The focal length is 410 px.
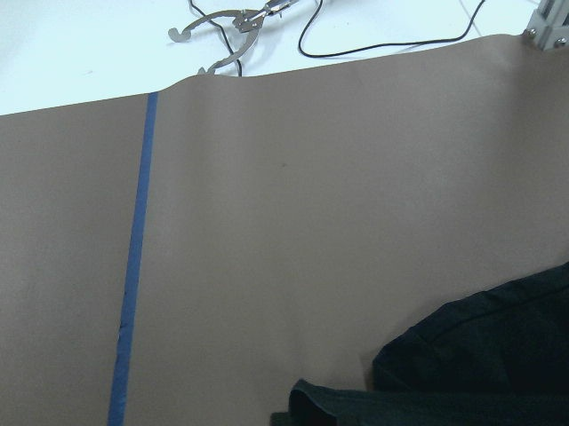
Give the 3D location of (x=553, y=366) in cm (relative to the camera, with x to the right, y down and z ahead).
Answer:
(15.3, 8.6, 23.5)

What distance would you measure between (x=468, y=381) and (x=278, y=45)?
512 mm

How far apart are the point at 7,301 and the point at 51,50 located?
0.504m

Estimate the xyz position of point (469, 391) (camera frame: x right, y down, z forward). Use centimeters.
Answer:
(10.4, 10.0, 23.2)

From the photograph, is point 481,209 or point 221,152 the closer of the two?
point 481,209

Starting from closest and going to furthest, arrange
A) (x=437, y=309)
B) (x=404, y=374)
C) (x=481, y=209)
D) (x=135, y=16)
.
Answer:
1. (x=404, y=374)
2. (x=437, y=309)
3. (x=481, y=209)
4. (x=135, y=16)

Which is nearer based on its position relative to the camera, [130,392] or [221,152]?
[130,392]

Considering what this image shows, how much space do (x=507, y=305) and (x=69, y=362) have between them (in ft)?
0.937

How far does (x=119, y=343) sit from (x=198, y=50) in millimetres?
471

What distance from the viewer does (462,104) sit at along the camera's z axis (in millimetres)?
362

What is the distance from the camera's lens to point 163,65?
1.977 ft

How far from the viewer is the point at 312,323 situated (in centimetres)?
27.3

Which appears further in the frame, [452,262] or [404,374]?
[452,262]

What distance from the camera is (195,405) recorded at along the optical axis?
0.253 meters

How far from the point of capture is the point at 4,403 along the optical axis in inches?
10.47

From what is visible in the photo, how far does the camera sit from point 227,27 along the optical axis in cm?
63.3

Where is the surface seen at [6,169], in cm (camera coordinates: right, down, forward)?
(-25.6, -4.2, 37.9)

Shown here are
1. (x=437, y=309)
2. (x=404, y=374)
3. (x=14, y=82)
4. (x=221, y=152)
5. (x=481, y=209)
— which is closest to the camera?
(x=404, y=374)

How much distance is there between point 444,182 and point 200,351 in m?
0.218

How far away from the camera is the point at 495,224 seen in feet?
0.976

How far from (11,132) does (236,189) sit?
0.247 metres

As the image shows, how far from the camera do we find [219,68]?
577 mm

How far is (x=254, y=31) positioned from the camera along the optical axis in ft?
1.907
